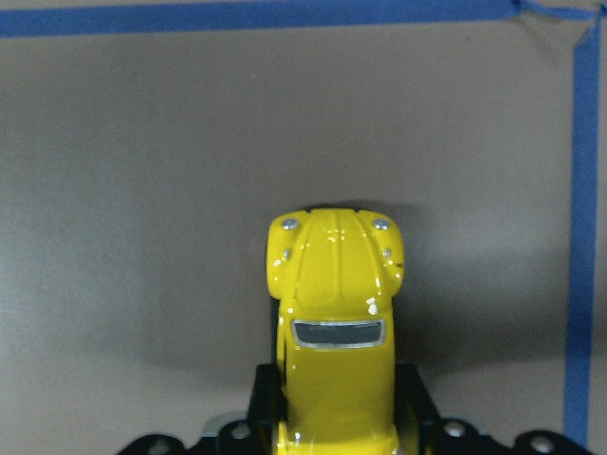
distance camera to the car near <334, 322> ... 143 millimetres
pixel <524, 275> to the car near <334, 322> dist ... 83 millimetres
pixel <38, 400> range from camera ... 176 millimetres
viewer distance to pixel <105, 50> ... 163 millimetres
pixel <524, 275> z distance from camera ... 172 millimetres
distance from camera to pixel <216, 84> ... 164 millimetres
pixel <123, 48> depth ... 163 millimetres
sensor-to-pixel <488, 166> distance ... 168 millimetres
